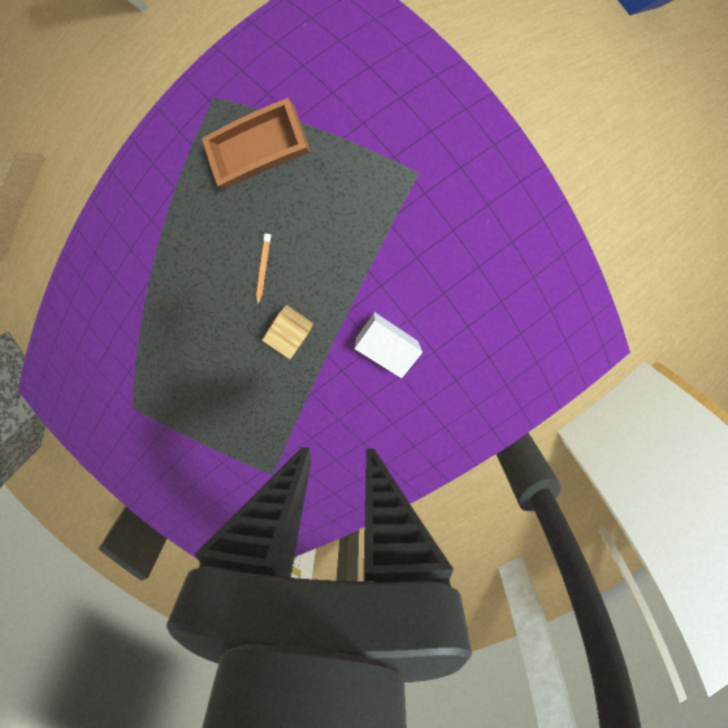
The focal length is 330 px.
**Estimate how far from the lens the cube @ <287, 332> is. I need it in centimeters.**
Roughly 37.7 centimeters from the viewpoint.

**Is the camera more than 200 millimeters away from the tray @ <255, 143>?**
yes

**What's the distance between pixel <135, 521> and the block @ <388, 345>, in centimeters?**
That's roughly 188.1 centimeters.

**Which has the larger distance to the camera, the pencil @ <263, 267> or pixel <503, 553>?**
Looks like pixel <503, 553>.

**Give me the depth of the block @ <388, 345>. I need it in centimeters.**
That's 38.8 centimeters.

